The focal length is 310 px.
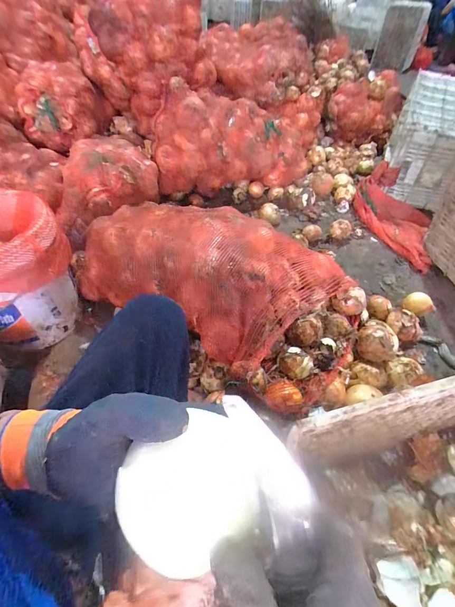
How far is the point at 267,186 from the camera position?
1.384 meters

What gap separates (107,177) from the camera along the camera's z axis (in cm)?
95.8

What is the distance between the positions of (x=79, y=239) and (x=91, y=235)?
0.230 meters

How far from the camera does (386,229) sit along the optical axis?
3.965ft

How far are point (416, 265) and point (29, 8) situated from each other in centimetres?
182.1

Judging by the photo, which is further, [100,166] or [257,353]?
[100,166]

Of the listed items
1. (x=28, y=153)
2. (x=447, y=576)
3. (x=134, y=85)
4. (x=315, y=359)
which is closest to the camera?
(x=447, y=576)

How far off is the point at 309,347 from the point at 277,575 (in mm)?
604

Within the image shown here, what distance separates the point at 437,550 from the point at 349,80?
198.0 centimetres

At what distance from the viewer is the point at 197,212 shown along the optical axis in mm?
809

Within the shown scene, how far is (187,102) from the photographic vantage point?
1085 mm

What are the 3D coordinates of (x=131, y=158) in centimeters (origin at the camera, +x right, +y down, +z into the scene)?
(-34.2, -51.6, 109.1)

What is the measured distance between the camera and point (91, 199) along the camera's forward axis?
3.210ft

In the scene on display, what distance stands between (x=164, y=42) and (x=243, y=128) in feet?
1.319

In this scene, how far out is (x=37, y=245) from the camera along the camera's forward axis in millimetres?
662

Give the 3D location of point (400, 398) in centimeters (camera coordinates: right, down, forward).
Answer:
(25.8, 14.2, 45.7)

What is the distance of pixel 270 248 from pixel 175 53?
3.213ft

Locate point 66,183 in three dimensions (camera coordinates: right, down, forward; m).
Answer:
(-0.580, -0.432, 1.111)

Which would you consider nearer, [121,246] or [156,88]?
[121,246]

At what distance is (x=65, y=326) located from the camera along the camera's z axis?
85.5 centimetres

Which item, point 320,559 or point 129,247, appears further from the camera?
point 129,247

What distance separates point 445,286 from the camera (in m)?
1.015

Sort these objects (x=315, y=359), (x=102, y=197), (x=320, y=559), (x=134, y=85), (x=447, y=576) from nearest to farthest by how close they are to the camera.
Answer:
(x=320, y=559), (x=447, y=576), (x=315, y=359), (x=102, y=197), (x=134, y=85)
